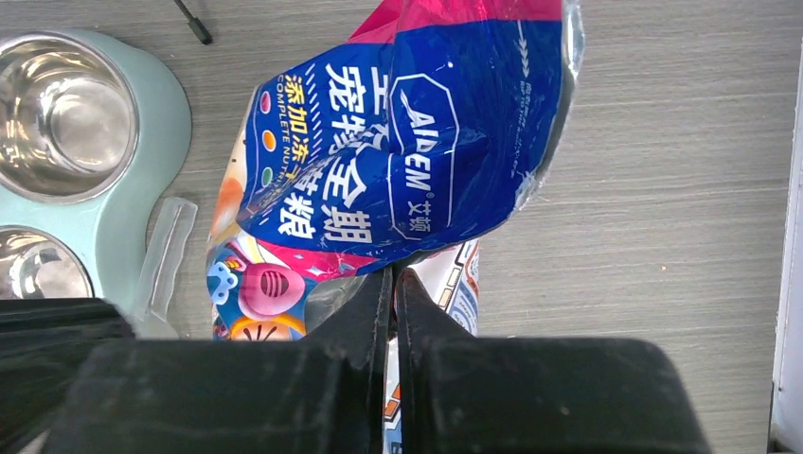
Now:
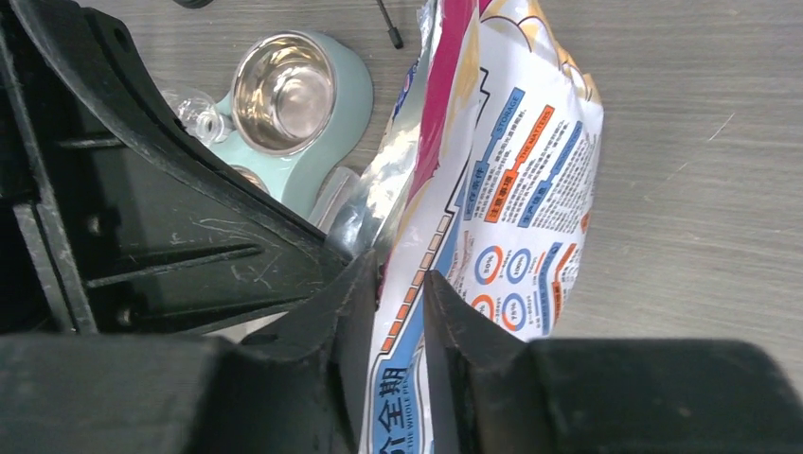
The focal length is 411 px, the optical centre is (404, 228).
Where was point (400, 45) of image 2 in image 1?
[208, 40]
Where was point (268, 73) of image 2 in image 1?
[21, 93]
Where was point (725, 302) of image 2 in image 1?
[580, 250]
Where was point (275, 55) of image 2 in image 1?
[24, 67]
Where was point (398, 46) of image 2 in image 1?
[206, 41]
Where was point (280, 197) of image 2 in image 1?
[93, 251]
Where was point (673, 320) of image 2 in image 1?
[544, 276]
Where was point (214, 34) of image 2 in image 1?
out of view
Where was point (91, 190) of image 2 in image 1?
out of view
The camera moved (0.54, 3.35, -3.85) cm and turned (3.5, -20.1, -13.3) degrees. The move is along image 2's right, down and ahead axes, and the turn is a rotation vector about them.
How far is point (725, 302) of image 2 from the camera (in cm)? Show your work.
Match in image 1: (580, 250)
Lens distortion: small
Corrected for the turn = (580, 250) rotated by (-3.5, 20.1, 13.3) degrees = (775, 355)
Shift in y = 355 − 302 = 53 px
Pixels from centre = 355 − 228 = 127 px
Depth = (focal length × move down − pixels from centre × move ahead) / shift = (411 × 3.35 − 127 × (-3.85)) / 53 = (1376.85 − (-488.95)) / 53 = 1865.8 / 53 = 35.2 cm
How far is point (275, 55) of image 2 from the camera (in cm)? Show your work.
Match in image 1: (24, 67)
Lens distortion: small
Corrected for the turn = (24, 67) rotated by (-3.5, 20.1, 13.3) degrees = (268, 72)
Shift in y = 72 − 55 = 17 px
Pixels from centre = 72 − 228 = -156 px
Depth = (focal length × move down − pixels from centre × move ahead) / shift = (411 × 3.35 − (-156) × (-3.85)) / 17 = (1376.85 − 600.6) / 17 = 776.25 / 17 = 45.7 cm
